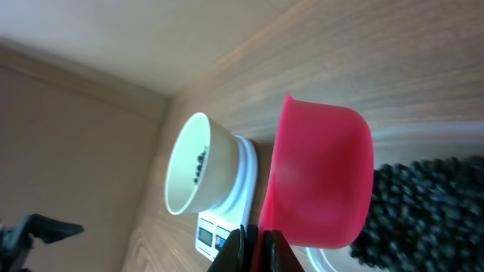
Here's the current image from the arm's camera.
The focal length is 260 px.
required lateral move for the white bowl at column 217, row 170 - Left.
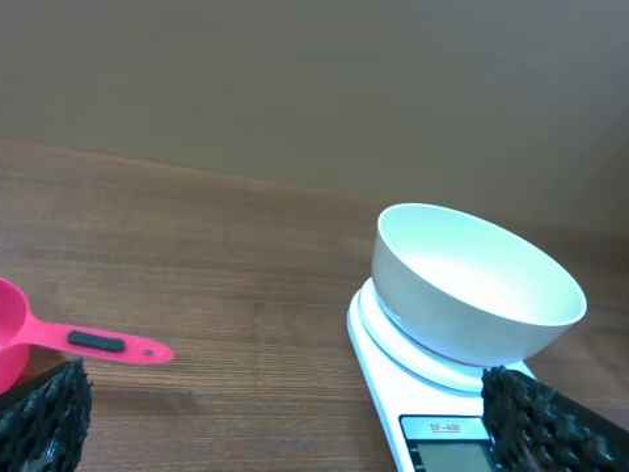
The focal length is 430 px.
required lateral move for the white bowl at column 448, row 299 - Right.
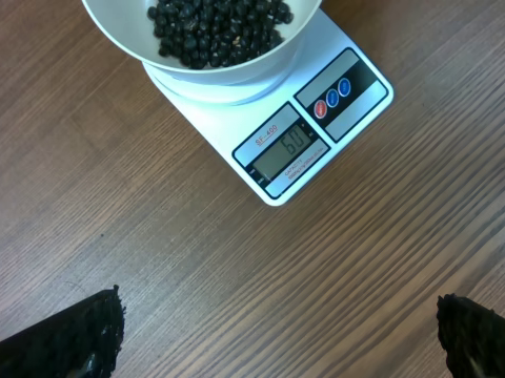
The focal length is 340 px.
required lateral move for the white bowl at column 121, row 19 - Left.
